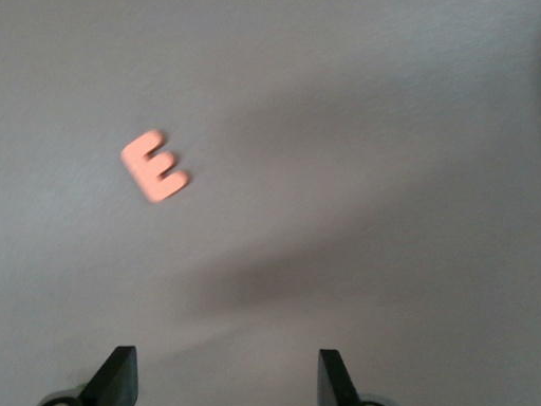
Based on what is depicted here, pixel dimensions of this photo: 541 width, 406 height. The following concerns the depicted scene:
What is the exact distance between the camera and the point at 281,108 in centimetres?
20.7

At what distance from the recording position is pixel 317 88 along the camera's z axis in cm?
20.6

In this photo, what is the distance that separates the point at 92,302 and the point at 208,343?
0.067m

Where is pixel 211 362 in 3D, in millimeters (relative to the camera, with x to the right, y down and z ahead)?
(-33, 89, 223)

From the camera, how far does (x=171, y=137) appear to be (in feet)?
0.678

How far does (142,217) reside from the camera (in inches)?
8.31

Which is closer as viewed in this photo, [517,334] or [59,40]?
[59,40]

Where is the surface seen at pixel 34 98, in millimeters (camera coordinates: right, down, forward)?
(-118, -52, 201)

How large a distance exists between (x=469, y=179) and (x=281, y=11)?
4.99 inches

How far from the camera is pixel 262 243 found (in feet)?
0.707

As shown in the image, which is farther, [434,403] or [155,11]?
[434,403]

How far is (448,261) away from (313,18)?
0.143 meters

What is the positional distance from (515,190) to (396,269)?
0.073 meters

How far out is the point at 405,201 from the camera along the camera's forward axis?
0.706ft

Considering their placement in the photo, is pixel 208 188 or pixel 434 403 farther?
pixel 434 403

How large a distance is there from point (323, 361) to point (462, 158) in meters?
0.132

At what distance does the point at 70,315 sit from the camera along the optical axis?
8.53 inches

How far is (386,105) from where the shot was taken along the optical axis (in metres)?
0.209

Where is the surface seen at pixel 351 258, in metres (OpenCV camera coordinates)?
(0.043, 0.030, 0.218)

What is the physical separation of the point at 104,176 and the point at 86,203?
0.018 meters

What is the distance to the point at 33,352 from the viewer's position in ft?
0.717
